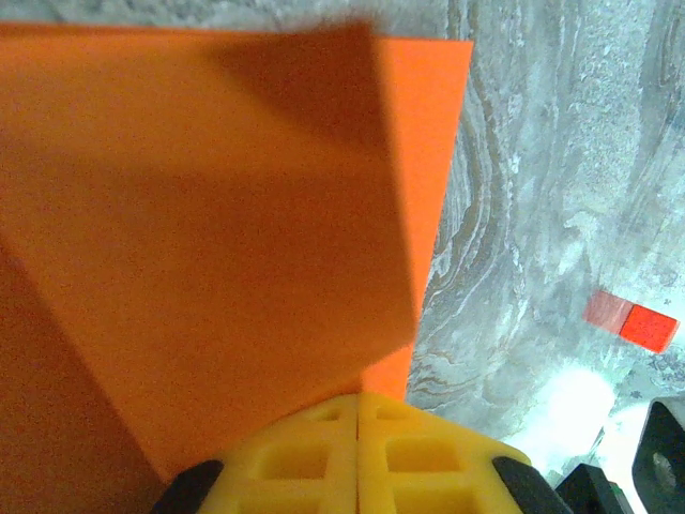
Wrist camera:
<question>Does the camera see the surface at [256, 427] at a greater distance than the small red cube at [632, 322]? (Y/N)</question>
<answer>N</answer>
<question>So is the surface at [382, 319] further from the camera than 20cm, would you say? (Y/N)</question>
<answer>N</answer>
<question>Depth estimate for the surface at [80, 139], please.</question>
<answer>4.0cm</answer>
<question>How far away from the viewer does the surface at [475, 206] sit?</question>
<answer>9.9cm</answer>
<question>The surface at [619, 386] vs the surface at [566, 458]: how much deeper into the scene is the first?</question>
<answer>8.7cm</answer>
<question>what is distance of the surface at [407, 376] to the camera</question>
<answer>10.2cm</answer>
<question>distance the surface at [80, 139] and the small red cube at [632, 322]</question>
<answer>39.6cm</answer>
<question>Estimate the true distance between the surface at [407, 376] and the surface at [475, 206].</question>
<answer>4.4cm</answer>
